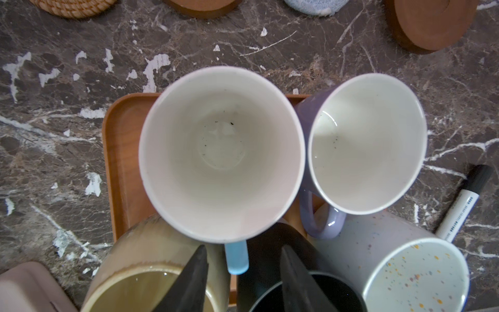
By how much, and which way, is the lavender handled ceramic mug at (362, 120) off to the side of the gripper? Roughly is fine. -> It's 10 centimetres right.
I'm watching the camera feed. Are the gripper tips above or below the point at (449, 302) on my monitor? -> In the frame, the gripper tips are above the point at (449, 302).
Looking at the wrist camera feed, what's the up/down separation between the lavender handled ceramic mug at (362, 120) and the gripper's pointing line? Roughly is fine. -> Nudge it 5 centimetres up.
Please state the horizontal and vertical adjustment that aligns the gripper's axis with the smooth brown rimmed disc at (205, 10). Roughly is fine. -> The gripper should go 3 centimetres left and 13 centimetres up.
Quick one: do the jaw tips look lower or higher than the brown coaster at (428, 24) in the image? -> In the image, the jaw tips appear lower than the brown coaster at (428, 24).
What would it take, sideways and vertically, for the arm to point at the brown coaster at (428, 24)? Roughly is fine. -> 21 centimetres right and 12 centimetres up.
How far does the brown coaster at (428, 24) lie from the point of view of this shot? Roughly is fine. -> Maybe 20 centimetres.
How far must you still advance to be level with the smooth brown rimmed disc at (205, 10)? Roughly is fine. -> Approximately 14 centimetres.
